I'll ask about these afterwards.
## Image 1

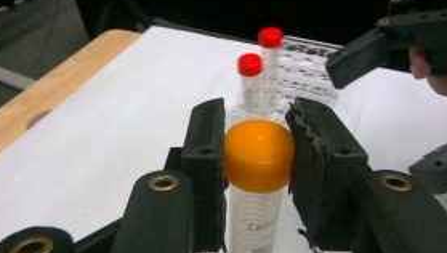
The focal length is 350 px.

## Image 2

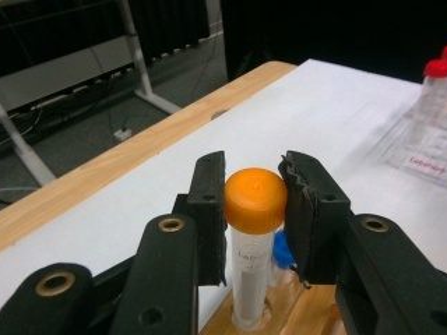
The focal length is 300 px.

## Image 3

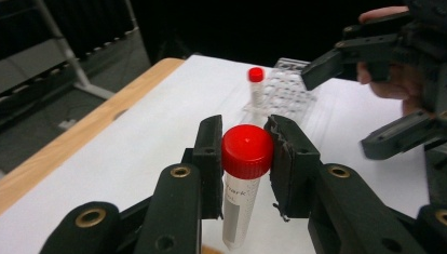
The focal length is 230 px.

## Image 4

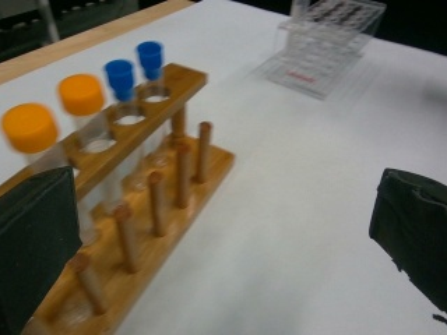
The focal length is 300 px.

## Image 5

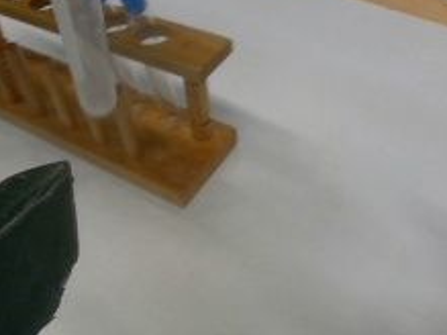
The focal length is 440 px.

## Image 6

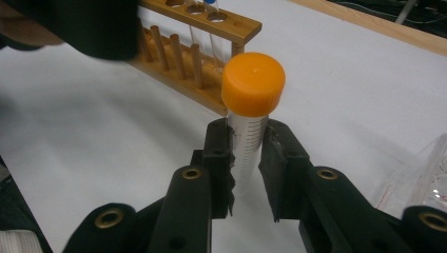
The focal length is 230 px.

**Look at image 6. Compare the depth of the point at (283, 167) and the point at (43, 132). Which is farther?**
The point at (43, 132).

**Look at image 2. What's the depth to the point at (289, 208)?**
About 89mm.

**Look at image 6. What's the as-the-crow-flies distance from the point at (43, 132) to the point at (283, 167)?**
About 287mm.

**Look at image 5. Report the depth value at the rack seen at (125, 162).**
About 293mm.

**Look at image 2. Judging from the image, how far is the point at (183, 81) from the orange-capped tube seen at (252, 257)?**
About 2039mm.

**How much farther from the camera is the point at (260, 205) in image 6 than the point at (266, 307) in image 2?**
36mm.

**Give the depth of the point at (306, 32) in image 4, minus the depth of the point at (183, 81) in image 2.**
-1677mm.

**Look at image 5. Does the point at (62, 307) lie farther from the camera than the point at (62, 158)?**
No.

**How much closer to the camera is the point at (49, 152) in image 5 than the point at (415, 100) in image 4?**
78mm.

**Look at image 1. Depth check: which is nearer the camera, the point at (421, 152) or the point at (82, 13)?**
The point at (421, 152).

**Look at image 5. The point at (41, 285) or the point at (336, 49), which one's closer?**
The point at (41, 285).

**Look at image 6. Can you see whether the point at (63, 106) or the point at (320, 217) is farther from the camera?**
The point at (63, 106).

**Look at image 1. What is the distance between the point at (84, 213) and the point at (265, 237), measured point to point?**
About 267mm.

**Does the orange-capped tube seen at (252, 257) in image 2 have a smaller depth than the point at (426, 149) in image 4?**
Yes.

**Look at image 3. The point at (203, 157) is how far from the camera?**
About 74mm.

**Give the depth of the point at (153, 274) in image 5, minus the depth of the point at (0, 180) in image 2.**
-1158mm.

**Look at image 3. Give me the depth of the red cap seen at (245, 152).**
About 83mm.

